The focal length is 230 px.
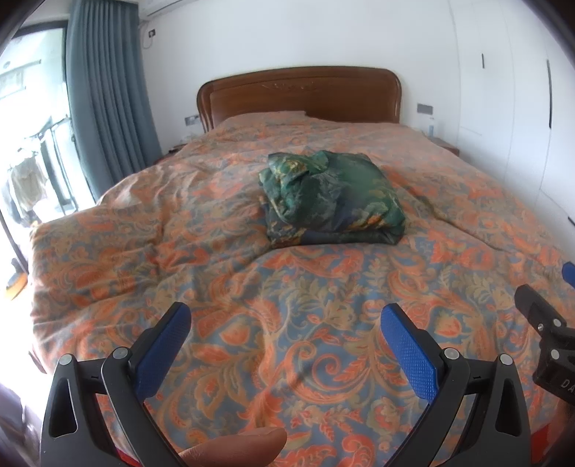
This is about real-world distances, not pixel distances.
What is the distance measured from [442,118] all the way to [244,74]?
197.7cm

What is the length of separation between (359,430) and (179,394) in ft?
0.647

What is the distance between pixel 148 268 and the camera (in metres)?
0.377

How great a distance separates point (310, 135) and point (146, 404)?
135.8 centimetres

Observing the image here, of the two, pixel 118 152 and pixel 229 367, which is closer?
pixel 229 367

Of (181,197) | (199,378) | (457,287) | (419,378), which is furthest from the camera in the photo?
(181,197)

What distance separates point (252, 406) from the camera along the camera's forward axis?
0.195 meters

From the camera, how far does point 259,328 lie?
270mm

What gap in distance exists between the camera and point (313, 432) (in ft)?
0.516

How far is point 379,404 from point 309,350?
103 millimetres

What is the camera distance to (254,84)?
1581 mm

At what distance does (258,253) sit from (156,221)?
296 mm

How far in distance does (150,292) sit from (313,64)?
2046 millimetres

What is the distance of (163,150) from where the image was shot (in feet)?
6.635

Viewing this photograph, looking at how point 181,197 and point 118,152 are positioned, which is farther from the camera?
point 118,152

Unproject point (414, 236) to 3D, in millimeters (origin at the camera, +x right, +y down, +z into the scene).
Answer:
(242, 4, 386)

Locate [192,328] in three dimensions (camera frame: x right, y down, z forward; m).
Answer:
(-0.129, 0.129, 0.272)

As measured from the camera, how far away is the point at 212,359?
0.240 metres

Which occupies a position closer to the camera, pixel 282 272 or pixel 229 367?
pixel 229 367

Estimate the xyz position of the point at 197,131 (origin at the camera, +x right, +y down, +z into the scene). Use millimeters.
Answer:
(-857, -987, 1911)

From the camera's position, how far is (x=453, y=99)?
5.211 feet

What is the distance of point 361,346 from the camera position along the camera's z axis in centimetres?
22.9

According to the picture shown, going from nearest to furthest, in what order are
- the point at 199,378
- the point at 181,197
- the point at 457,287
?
the point at 199,378
the point at 457,287
the point at 181,197
